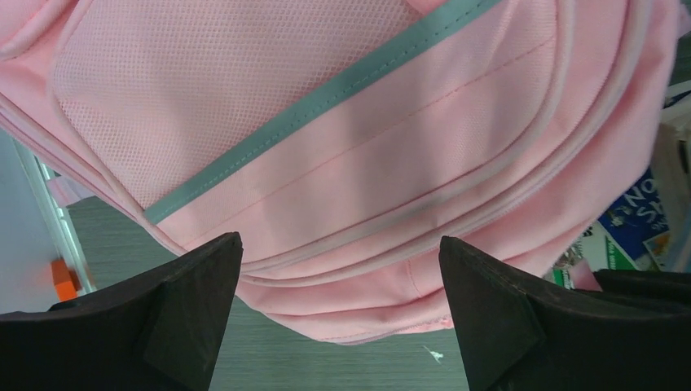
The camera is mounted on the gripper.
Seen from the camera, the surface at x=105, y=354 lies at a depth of 2.5in.
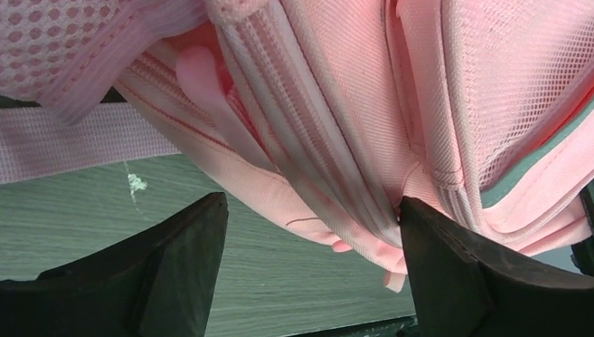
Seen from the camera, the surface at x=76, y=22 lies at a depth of 3.7in.
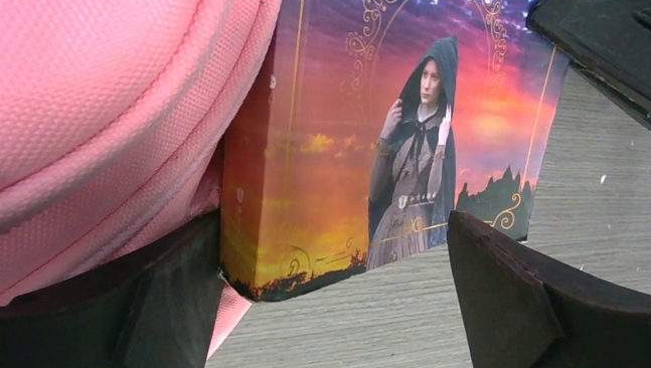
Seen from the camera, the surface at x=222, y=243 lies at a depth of 5.3in.
